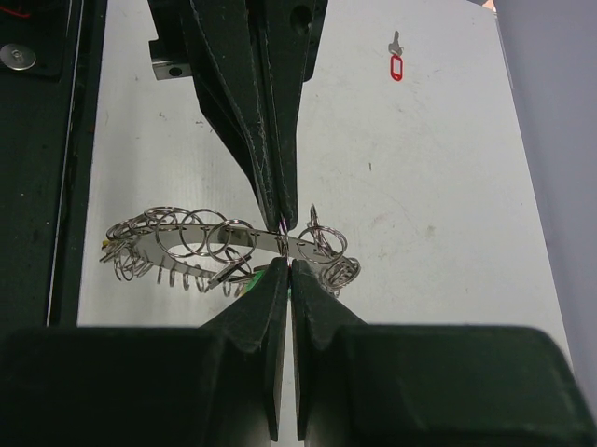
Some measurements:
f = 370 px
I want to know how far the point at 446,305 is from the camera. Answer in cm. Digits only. 50.5
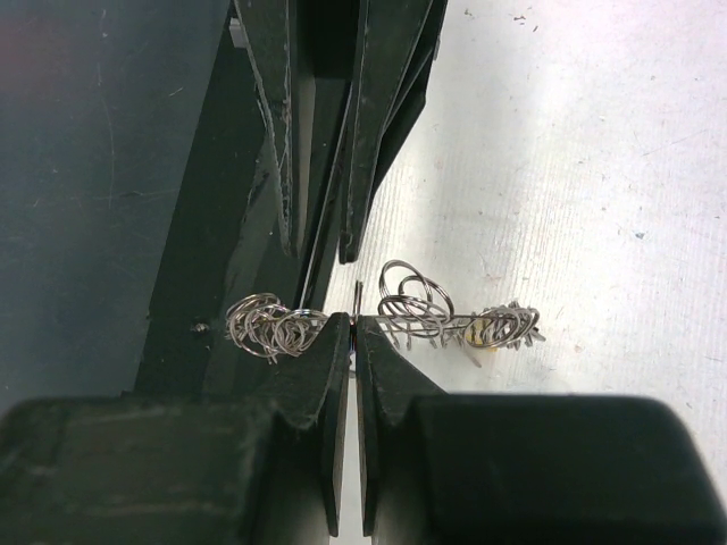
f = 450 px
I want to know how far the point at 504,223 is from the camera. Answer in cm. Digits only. 34.3
